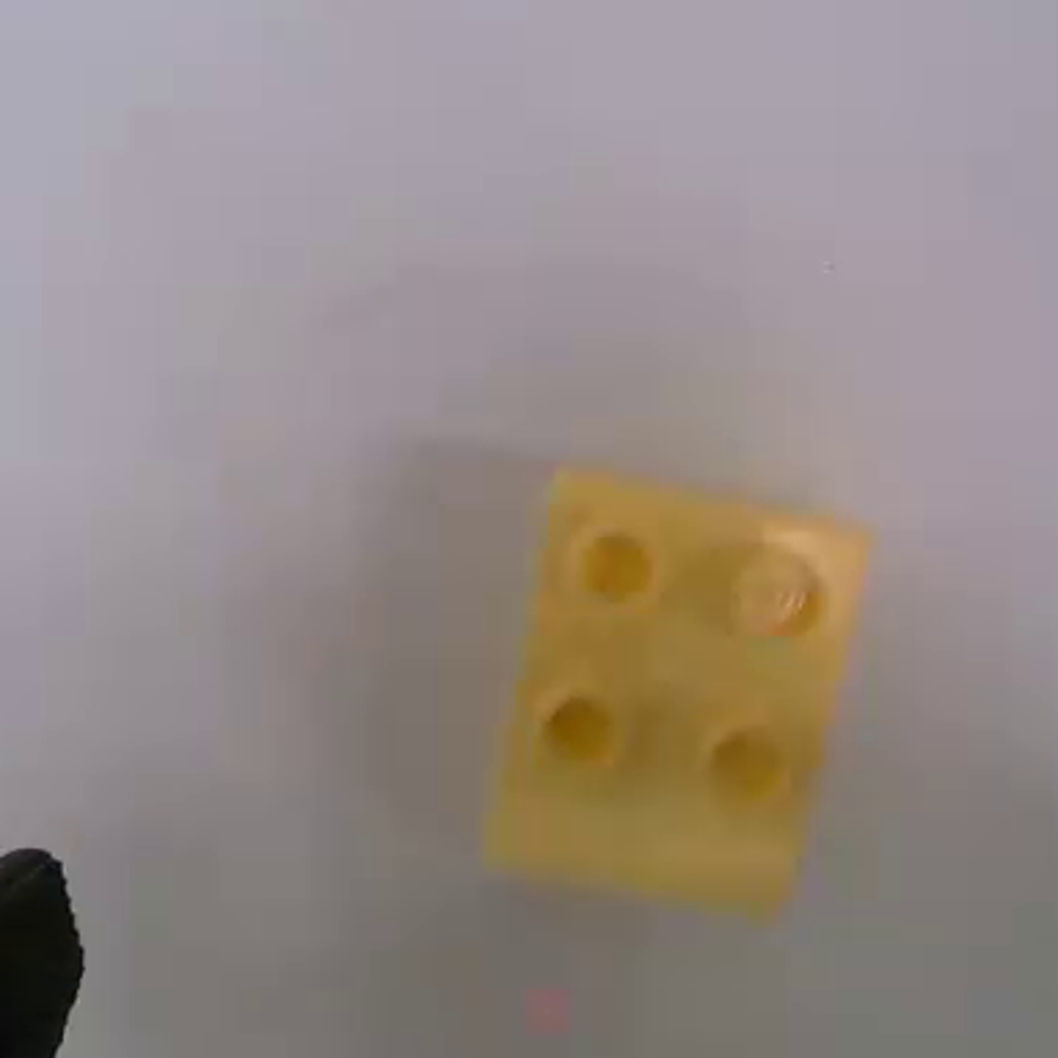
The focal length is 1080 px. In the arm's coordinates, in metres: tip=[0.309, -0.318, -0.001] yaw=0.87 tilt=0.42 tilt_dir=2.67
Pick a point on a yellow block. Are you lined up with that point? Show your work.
Yellow block: at (684, 668)
Spot straight below the gripper: (611, 855)
Error right in the picture ≈ 0.007 m
Error up in the picture ≈ 0.019 m
Picture right, in the arm's axes = (cos(yaw), sin(yaw)) = (cos(0.87), sin(0.87)) = (0.645, 0.764)
Picture up, in the arm's axes = (-sin(yaw), cos(yaw)) = (-0.764, 0.645)
Move = error right × picture right + error up × picture up = 0.007 × (0.645, 0.764) + 0.019 × (-0.764, 0.645) = (-0.010, 0.018) m
Target = tip + move = (0.309, -0.318) + (-0.010, 0.018) = (0.299, -0.300) m
Length of the move = √((-0.010)² + 0.018²) = 0.021 m
Lined up (within 0.02 m)? 0.021 ≥ 0.02, so no
